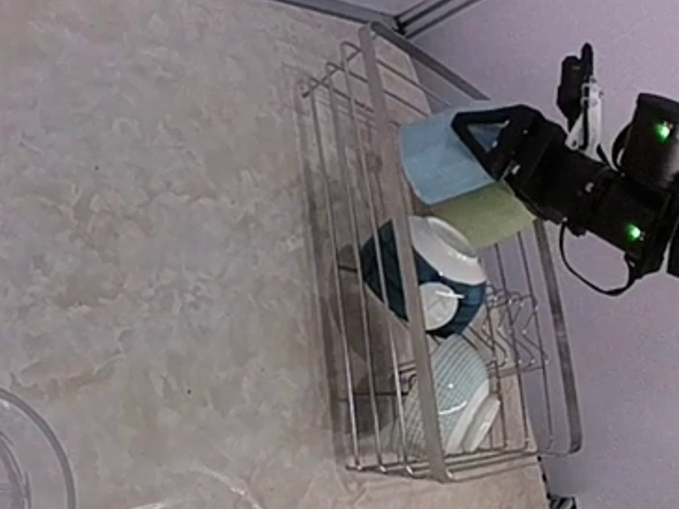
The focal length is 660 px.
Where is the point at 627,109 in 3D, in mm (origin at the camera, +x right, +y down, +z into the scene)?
(378, -187, 792)

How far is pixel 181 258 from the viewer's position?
1.525ft

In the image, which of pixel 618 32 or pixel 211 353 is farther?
pixel 618 32

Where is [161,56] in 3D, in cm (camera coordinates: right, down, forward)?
(-14.2, -16.3, 51.0)

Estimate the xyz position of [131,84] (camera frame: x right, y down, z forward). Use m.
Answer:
(-0.157, -0.131, 0.476)

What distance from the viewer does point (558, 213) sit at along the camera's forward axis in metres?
0.52

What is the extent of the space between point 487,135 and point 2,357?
414 millimetres

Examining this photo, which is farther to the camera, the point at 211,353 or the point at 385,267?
the point at 385,267

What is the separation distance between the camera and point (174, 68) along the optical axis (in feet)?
1.70

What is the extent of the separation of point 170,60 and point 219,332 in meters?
0.23

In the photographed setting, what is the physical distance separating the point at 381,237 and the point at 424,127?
14.0 centimetres

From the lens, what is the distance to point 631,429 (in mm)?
835

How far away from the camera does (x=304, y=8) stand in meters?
0.72

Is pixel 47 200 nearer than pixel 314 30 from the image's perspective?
Yes

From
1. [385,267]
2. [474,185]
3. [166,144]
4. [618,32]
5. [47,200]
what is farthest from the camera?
[618,32]

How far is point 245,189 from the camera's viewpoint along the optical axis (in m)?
0.54

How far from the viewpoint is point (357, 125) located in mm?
694

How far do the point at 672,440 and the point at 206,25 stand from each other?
2.525 ft

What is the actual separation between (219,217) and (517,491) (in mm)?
522

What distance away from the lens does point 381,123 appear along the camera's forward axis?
0.54 meters

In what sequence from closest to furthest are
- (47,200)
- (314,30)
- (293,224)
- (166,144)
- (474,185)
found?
(47,200)
(166,144)
(293,224)
(474,185)
(314,30)

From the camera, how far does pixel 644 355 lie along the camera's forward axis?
0.82 m

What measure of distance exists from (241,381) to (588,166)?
0.32 m
